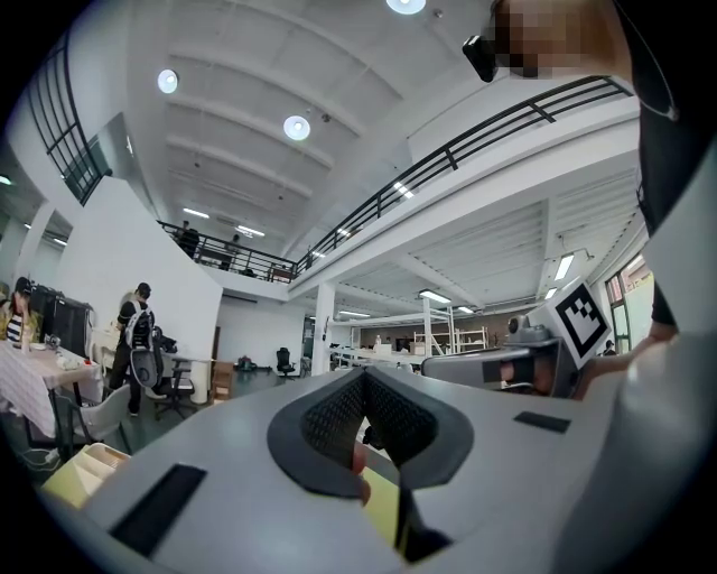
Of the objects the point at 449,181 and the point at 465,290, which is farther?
the point at 465,290

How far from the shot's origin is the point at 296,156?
14.136 ft

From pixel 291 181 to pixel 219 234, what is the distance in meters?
4.689

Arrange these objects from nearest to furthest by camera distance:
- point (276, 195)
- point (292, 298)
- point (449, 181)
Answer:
point (449, 181)
point (292, 298)
point (276, 195)

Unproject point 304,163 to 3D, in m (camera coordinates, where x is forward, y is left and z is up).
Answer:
(4.566, 1.783, 3.808)

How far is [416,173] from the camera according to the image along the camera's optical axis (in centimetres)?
227.3

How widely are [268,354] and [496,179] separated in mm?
6883

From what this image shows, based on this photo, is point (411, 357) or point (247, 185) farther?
point (247, 185)

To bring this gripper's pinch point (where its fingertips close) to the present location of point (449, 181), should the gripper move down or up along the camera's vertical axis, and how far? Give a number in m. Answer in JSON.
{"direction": "up", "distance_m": 1.039}

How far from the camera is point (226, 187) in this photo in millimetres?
4835

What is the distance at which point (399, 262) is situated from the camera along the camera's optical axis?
2.476 meters

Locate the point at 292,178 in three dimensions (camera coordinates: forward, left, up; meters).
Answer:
(5.090, 2.332, 3.611)

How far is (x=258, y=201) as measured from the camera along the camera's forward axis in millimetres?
5703

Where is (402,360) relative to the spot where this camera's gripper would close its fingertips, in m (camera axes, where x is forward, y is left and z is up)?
(1.480, -0.418, -0.727)

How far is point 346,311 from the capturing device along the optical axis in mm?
5866

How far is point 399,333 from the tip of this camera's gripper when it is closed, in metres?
6.954

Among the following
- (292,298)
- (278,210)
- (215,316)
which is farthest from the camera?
(278,210)

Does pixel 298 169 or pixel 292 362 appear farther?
pixel 292 362

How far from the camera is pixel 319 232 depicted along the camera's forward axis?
6.850 metres

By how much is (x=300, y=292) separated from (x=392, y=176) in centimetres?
438.9

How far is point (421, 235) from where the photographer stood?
65.83 inches

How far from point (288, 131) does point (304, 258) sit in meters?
3.525

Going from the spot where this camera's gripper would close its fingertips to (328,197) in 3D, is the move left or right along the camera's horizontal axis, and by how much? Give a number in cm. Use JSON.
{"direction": "left", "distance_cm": 93.1}

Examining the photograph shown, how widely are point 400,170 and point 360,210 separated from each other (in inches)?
107.15

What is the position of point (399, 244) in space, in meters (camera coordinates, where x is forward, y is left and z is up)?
(1.879, -0.445, 0.436)

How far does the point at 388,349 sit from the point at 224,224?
28.156 feet

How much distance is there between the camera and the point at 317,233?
22.656ft
